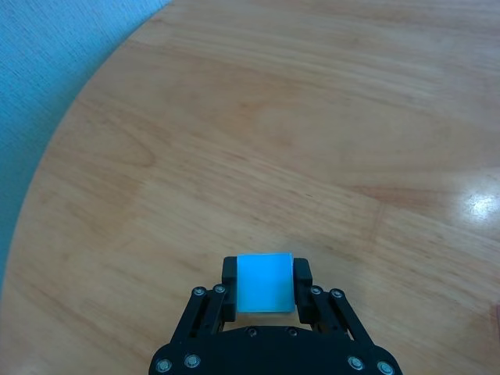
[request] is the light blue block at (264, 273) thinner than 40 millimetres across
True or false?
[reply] true
